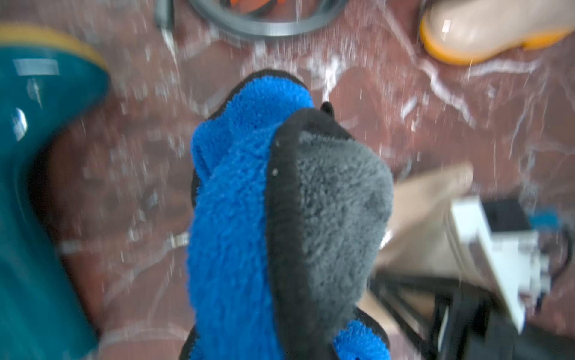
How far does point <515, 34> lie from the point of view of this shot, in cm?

26.2

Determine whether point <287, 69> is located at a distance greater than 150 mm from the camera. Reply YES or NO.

YES

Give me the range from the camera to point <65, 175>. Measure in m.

0.234

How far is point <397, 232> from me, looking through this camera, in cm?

25.9

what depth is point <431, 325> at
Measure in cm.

17.4

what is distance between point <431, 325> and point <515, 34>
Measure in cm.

35.5

